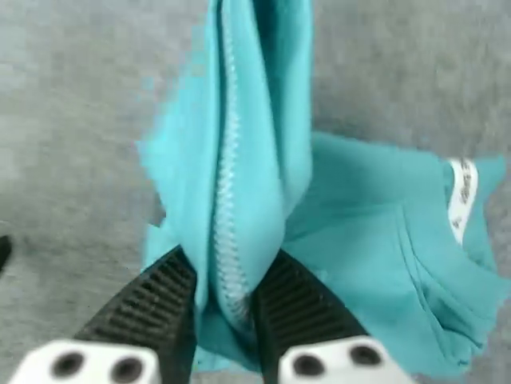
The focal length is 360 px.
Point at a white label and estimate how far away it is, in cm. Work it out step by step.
Pixel: (461, 192)
Opposite edges: (463, 159), (463, 237)
Size in pixels = 237 - 159 = 78 px
Physical size ≈ 3.6 cm
Depth = focal length · physical size / size in pixels = 360 · 3.6 / 78 = 16.6 cm
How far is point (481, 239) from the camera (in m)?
0.17
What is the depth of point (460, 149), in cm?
17.1
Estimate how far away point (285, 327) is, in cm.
8.7
